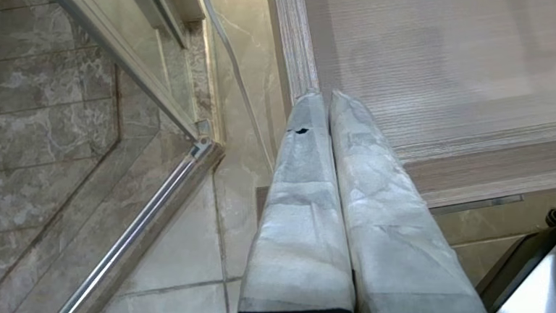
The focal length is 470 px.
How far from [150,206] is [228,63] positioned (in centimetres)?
19.0

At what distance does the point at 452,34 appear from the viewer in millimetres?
343

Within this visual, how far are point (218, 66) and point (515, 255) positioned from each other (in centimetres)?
37.2

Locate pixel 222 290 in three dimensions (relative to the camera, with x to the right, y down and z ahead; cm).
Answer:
(-5.9, 14.2, 51.2)

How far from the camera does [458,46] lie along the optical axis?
34.2cm

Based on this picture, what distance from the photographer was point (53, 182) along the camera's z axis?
0.520 metres

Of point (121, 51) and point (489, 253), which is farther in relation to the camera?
point (489, 253)

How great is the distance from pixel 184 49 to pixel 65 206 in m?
0.214

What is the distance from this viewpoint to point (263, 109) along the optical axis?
0.551 m

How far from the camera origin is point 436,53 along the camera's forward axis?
342 mm

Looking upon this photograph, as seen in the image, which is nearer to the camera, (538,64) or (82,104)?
(538,64)

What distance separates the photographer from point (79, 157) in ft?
1.729

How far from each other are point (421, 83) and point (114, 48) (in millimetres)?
210

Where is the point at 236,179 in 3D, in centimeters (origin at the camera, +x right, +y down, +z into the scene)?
(-4.7, 2.5, 53.7)

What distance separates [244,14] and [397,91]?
29.8 cm

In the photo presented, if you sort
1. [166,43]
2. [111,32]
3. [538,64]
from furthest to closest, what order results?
1. [166,43]
2. [538,64]
3. [111,32]

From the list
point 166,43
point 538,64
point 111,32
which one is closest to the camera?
point 111,32

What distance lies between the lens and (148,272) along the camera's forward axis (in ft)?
1.693

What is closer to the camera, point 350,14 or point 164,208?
point 350,14

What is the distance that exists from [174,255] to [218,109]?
16.9cm

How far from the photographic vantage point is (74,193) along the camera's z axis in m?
0.517

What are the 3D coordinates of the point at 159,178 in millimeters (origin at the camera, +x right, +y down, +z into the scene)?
(-126, 23, 507)

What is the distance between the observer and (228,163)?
1.773 feet
